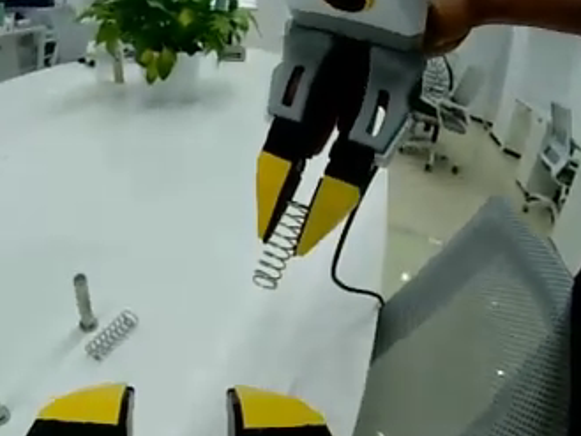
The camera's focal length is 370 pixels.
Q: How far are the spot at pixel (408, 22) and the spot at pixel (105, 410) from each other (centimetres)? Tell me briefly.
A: Roughly 20 centimetres.
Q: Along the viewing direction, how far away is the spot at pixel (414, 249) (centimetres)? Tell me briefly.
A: I'd say 212 centimetres.
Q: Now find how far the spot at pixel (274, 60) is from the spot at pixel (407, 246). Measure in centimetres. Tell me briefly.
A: Best guess: 126 centimetres.
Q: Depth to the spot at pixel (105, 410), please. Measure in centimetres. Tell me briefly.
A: About 8 centimetres from the camera.
